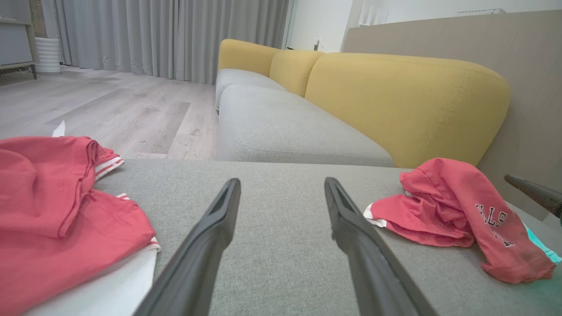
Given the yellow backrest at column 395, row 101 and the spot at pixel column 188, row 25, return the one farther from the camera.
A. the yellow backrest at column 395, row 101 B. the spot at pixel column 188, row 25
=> B
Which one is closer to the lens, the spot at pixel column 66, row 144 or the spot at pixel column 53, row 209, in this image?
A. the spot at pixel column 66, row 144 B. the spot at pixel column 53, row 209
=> B
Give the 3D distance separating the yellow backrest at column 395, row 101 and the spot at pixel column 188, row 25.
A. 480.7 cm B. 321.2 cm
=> B
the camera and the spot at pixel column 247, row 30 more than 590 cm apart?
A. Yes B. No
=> B
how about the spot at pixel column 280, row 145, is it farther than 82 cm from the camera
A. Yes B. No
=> B
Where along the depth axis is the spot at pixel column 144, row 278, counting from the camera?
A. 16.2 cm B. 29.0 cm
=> A
